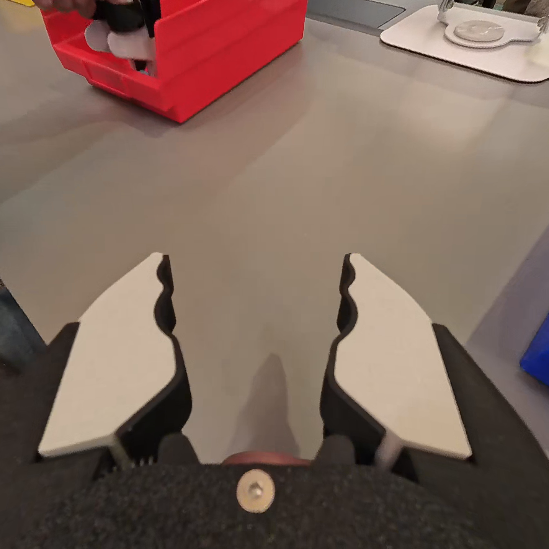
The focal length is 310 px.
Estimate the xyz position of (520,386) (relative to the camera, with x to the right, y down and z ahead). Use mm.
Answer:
(151, 69, 198)

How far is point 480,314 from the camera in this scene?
0.738 feet

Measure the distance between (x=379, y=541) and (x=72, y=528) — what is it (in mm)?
45

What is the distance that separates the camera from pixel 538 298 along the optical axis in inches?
9.11

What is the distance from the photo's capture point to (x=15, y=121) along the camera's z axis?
1.266 ft

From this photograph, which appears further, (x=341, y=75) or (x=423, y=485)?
(x=341, y=75)

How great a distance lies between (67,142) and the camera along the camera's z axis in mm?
356

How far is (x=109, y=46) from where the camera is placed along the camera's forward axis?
0.322 metres

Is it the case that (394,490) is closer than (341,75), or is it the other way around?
(394,490)

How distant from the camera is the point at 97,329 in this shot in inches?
3.26

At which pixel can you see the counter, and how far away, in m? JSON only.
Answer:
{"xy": [290, 168], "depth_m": 0.318}

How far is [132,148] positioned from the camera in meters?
0.347

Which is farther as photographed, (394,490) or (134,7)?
(134,7)

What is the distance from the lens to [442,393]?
0.071 meters

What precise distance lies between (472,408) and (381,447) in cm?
2.2

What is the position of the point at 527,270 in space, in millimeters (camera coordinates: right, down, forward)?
(190, -3, 245)

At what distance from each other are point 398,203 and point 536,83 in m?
0.278

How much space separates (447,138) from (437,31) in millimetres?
256
